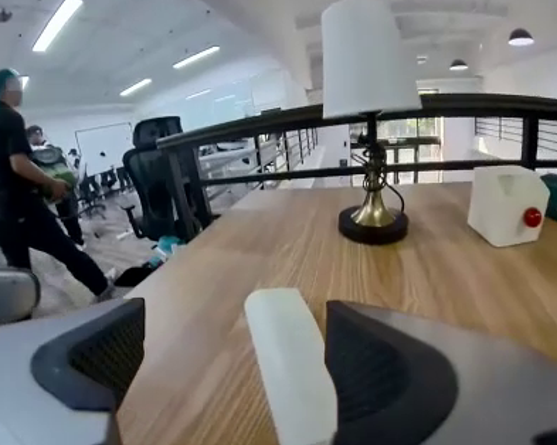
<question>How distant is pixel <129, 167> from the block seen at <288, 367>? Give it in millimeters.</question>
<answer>My estimate is 1307mm.</answer>
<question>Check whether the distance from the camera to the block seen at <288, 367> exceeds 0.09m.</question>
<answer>Yes</answer>
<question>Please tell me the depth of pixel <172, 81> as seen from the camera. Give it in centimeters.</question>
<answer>Roughly 452.1cm.</answer>
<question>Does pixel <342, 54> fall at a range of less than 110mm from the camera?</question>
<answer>No</answer>
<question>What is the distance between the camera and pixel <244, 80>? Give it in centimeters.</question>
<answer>The camera is 460.6cm from pixel <244, 80>.</answer>
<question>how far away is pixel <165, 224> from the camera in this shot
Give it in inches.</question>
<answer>About 51.2in.</answer>
